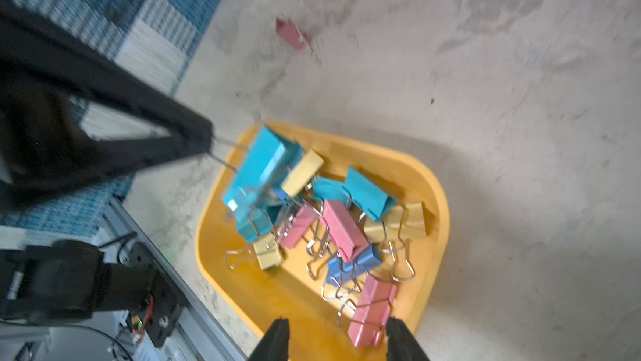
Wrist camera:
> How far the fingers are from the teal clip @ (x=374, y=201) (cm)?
roughly 13.3cm
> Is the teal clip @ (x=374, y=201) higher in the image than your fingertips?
yes
